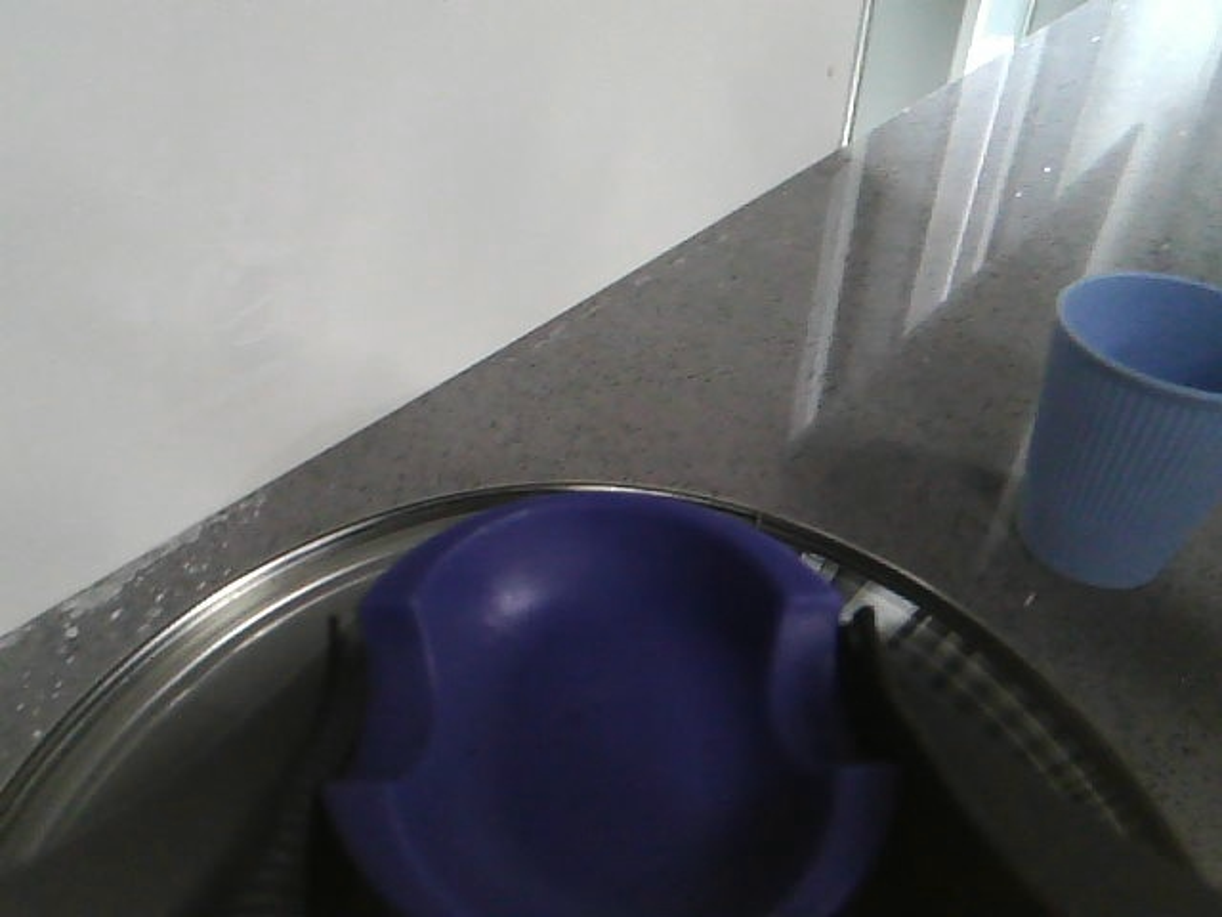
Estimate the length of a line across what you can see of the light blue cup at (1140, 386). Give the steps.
Actual size ≈ 12.1 cm
Opposite edges: (1106, 585), (1159, 276)
Size in pixels = √((1159 - 1106)² + (585 - 276)²) = 314 px
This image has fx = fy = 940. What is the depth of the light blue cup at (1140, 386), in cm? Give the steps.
Distance from the camera = focal length × actual size / size in pixels = 940 × 12.1 / 314 = 36.2 cm
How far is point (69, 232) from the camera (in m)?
0.298
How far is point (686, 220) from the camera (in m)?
0.568
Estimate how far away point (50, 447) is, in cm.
32.8
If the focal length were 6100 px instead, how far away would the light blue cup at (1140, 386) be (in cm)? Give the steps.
Distance from the camera = focal length × actual size / size in pixels = 6100 × 12.1 / 314 = 235.1 cm
